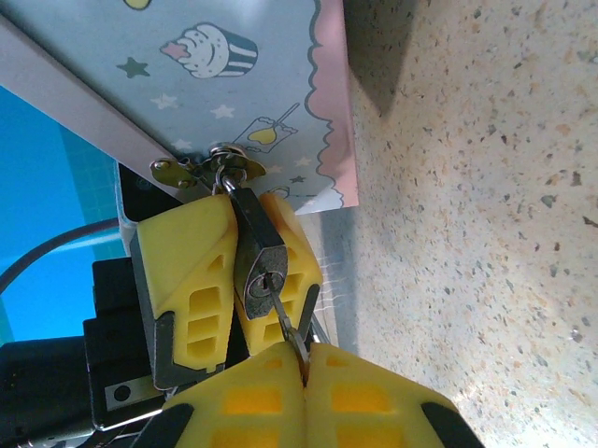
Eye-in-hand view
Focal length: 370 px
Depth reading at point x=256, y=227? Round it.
10 cm
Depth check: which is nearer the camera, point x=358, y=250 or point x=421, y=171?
point x=421, y=171
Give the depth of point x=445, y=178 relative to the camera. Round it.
13 cm
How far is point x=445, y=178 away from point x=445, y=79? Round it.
3 cm
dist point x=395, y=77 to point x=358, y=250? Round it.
15 cm
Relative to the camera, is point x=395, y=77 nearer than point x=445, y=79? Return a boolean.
false
